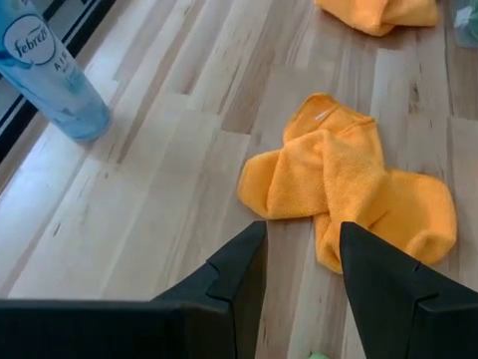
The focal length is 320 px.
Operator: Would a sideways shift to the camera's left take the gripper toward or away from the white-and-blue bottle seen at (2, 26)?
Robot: toward
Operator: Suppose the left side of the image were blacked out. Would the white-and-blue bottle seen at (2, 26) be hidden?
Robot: yes
